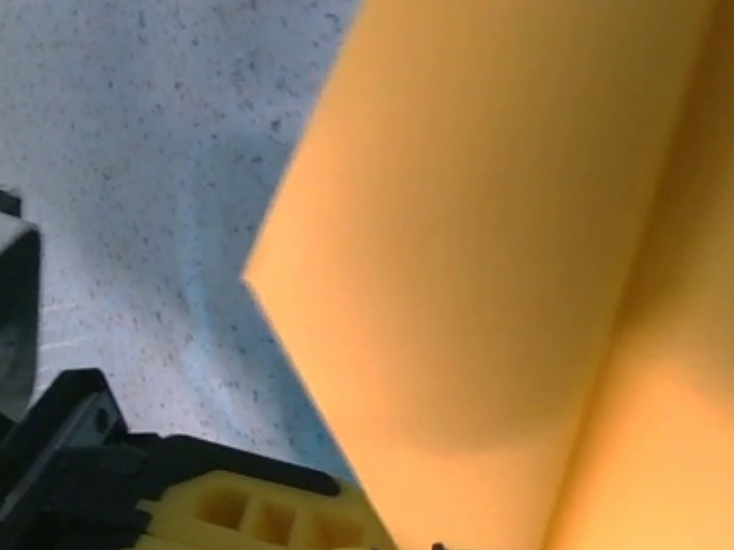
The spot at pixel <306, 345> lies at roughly 102 millimeters from the camera.
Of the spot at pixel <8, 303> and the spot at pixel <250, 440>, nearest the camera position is the spot at pixel <8, 303>.
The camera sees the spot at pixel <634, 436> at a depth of 119 millimeters.
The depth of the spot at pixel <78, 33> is 298 millimeters.
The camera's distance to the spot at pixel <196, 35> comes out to 220 millimeters.
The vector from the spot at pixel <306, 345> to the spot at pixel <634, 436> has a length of 56 millimeters.
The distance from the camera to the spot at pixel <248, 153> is 208 millimeters.
